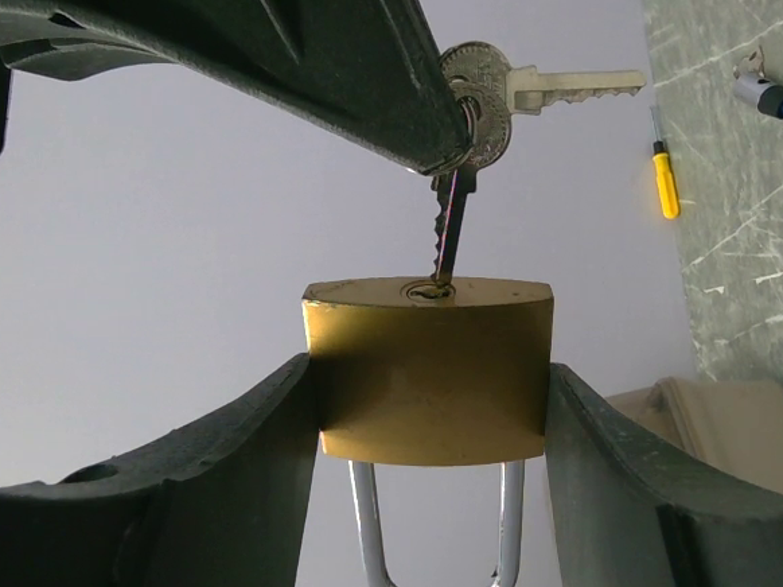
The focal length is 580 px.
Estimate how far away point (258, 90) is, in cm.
11.7
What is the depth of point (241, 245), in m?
0.682
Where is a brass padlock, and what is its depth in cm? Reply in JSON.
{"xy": [429, 360], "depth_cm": 12.5}
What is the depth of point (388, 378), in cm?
12.7
